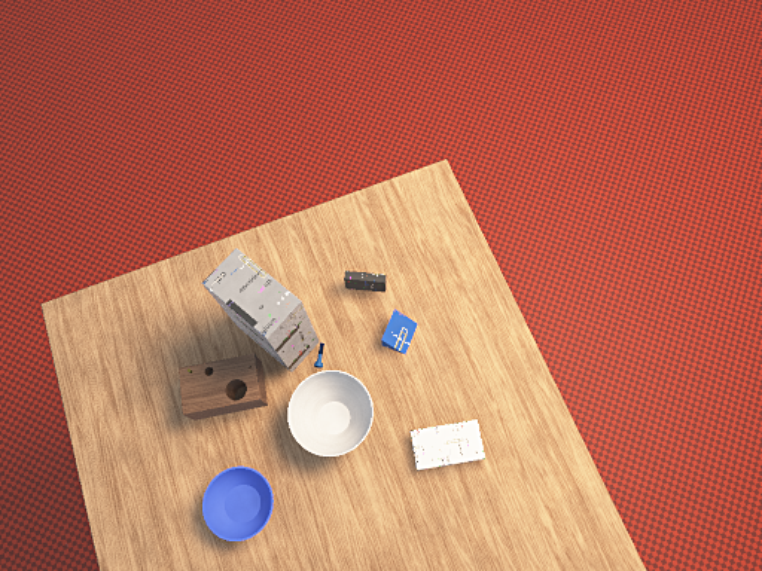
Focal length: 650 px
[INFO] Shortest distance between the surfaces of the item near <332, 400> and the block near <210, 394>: 1.8 inches
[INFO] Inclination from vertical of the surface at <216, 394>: 90 deg
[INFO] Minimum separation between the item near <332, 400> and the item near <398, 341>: 3.3 inches
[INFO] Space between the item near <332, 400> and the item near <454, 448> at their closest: 2.8 inches
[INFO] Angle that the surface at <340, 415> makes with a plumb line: 89 deg
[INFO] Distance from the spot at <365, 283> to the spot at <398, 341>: 4.6 inches
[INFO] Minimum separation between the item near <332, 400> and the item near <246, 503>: 3.1 inches
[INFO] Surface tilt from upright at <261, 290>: 90 deg
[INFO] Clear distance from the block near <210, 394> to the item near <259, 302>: 0.8 inches
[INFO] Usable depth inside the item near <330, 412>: 2.3 inches
